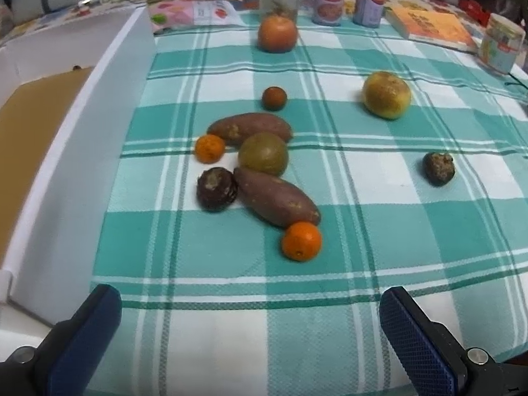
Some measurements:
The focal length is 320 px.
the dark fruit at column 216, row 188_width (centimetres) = 3.9
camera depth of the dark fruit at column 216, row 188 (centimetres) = 28.6
